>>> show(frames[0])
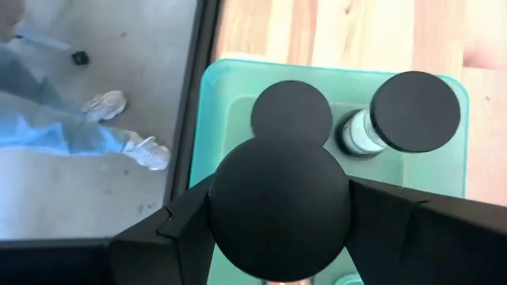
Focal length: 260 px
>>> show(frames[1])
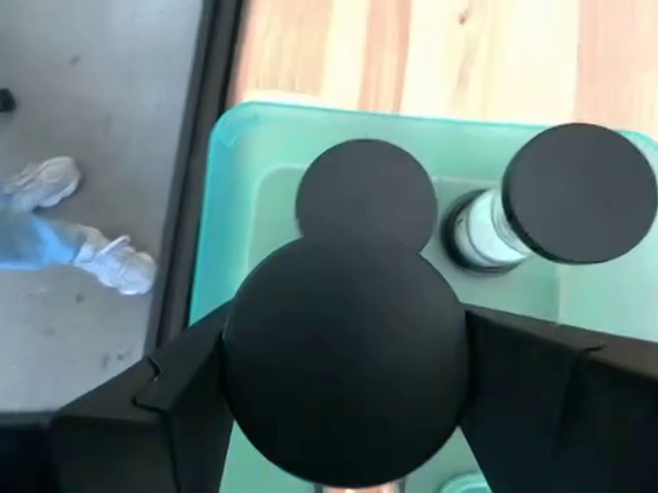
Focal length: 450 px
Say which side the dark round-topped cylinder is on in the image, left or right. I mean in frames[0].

right

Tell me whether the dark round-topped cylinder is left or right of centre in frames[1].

right

